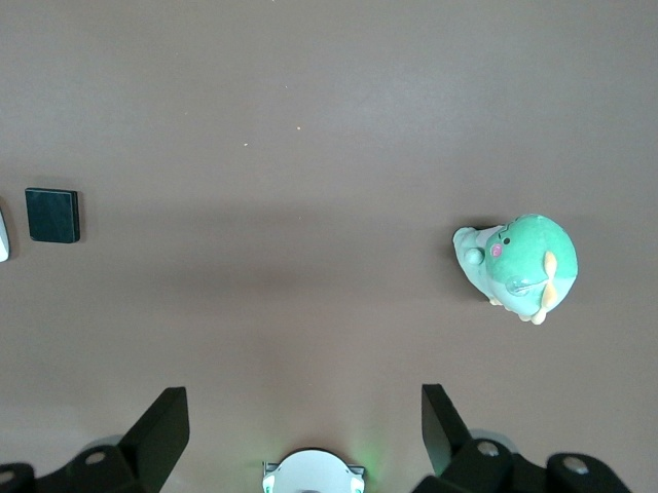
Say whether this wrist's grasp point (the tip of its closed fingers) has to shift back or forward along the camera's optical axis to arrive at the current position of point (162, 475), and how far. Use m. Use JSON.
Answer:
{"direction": "back", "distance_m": 0.039}

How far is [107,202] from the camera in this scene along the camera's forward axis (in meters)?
0.62

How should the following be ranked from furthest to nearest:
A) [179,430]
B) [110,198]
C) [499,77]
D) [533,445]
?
[533,445] → [110,198] → [499,77] → [179,430]

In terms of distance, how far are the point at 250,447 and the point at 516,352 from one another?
1.662 feet

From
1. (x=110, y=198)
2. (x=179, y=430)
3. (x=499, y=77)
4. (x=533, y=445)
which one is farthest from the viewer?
(x=533, y=445)

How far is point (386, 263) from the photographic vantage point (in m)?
0.64

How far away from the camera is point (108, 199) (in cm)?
62.4

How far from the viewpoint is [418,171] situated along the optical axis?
602 millimetres

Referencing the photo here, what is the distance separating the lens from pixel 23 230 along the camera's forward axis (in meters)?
0.64

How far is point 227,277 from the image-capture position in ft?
2.14

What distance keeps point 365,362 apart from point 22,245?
0.60 meters

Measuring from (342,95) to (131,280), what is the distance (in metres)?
0.45

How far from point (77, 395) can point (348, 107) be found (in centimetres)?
69.1

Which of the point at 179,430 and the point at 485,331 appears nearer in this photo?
the point at 179,430

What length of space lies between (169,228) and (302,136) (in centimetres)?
25.9

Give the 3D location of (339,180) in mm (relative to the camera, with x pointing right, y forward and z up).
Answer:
(13, 609, 104)

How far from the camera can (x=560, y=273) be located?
44.9 cm

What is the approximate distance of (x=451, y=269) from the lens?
63.9 centimetres

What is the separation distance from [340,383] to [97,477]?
0.63 meters

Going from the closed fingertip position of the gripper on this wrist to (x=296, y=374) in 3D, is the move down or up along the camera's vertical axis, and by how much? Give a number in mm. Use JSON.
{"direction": "down", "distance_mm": 160}

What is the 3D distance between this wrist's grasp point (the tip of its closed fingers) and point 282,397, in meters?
0.58

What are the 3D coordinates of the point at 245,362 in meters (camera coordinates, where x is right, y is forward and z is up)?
(-0.149, 0.689, -0.198)

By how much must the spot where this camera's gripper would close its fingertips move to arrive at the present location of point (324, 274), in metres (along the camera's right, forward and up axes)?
(0.000, 0.482, 0.017)

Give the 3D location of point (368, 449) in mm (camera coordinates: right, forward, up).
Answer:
(69, 728, -371)

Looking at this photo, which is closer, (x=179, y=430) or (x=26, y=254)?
(x=179, y=430)

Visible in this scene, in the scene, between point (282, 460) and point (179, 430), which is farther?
point (282, 460)

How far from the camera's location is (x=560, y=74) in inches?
22.15
